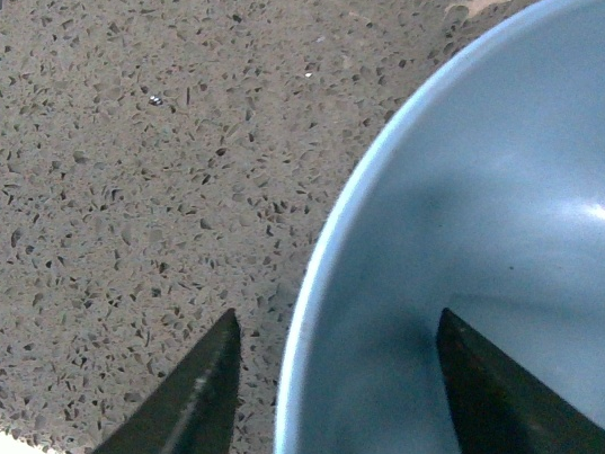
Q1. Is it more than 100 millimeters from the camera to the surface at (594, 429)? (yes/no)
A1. no

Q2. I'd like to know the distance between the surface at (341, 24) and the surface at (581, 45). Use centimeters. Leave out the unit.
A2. 6.5

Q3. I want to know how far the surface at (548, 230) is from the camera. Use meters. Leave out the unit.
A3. 0.107

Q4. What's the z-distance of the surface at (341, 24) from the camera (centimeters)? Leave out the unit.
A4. 12.2

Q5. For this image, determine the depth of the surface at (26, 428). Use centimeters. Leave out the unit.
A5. 10.4

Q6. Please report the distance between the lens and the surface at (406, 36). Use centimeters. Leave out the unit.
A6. 12.2

